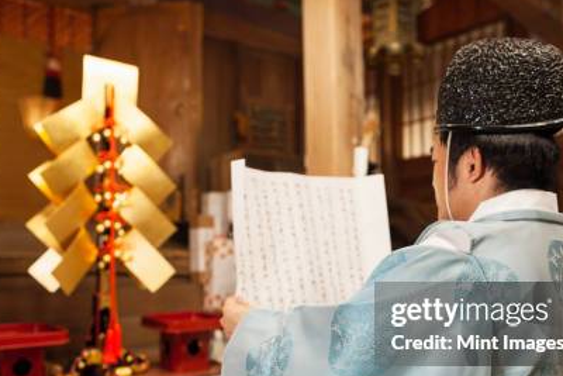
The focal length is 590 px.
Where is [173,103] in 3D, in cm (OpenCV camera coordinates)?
(-100, -78, 559)

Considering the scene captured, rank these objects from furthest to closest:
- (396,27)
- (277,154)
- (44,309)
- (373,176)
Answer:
1. (277,154)
2. (396,27)
3. (44,309)
4. (373,176)

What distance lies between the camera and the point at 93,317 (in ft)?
11.4

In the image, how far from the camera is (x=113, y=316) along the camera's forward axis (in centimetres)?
344

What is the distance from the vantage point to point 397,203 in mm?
4624

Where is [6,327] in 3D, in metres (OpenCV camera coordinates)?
(-1.56, 0.79, 3.32)

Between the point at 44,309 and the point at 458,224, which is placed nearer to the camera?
the point at 458,224

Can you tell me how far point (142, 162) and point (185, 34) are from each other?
251cm

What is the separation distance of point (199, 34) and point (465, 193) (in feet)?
15.6

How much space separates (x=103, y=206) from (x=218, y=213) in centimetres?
192

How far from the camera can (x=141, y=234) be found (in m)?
3.45

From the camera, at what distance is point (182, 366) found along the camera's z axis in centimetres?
357

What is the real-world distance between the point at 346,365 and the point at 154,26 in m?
5.00

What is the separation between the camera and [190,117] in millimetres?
5622

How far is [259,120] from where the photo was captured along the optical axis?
6.94 meters

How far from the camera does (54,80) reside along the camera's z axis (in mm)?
6593

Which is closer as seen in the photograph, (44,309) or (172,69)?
(44,309)

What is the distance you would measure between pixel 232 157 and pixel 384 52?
1.90 metres

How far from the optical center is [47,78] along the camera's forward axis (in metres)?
6.55

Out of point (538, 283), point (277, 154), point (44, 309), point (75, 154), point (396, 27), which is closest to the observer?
point (538, 283)

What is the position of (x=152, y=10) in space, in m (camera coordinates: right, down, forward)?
(-1.19, -1.64, 5.62)

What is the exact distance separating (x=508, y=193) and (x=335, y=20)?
1.95 meters

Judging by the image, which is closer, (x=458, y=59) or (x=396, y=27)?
(x=458, y=59)
